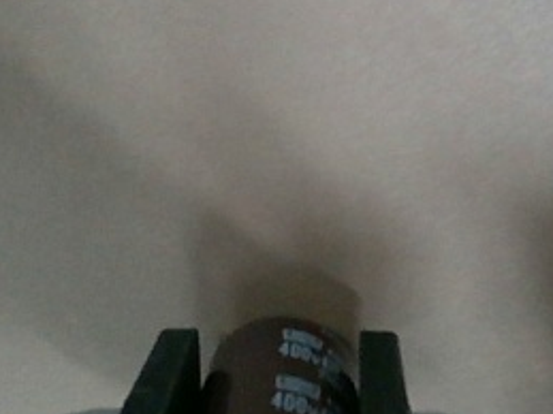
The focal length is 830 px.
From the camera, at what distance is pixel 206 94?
0.149m

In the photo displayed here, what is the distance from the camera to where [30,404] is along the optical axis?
0.173 metres

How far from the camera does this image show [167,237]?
159mm

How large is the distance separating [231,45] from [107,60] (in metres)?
0.022

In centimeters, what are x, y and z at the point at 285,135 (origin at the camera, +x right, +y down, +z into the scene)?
(0.2, -1.3, 15.0)

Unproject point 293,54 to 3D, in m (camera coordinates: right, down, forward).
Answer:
(0.003, -0.027, 0.145)

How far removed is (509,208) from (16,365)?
0.100 m

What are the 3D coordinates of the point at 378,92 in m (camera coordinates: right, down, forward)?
(0.018, -0.021, 0.146)

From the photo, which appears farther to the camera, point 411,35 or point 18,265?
point 18,265

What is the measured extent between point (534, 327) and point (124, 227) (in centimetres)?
8.0

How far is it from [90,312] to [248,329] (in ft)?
0.104

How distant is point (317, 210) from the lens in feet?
0.508

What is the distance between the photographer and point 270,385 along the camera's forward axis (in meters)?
0.141

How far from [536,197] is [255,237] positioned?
0.173 feet

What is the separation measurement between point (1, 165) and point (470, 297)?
0.300ft

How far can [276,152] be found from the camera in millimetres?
152

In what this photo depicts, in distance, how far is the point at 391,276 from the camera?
15.9cm

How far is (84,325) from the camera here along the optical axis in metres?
0.166

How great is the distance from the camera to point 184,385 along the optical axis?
0.151m
